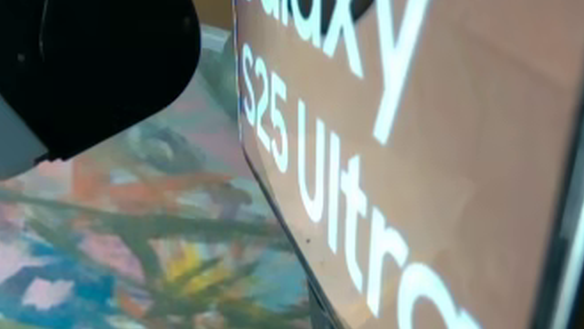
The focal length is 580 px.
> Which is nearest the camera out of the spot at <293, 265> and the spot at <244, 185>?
the spot at <244, 185>
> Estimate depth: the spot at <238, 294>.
~1.3 m
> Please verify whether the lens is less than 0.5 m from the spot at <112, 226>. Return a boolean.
false
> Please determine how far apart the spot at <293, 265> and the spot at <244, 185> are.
~0.3 m
